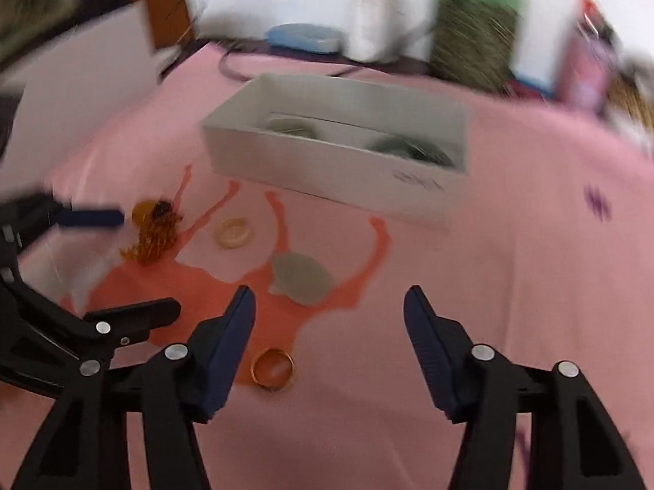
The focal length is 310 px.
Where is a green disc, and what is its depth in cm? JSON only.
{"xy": [301, 276], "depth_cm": 16.8}
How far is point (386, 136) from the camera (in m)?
0.25
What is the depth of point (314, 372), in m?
0.13
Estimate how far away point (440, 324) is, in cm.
8.4
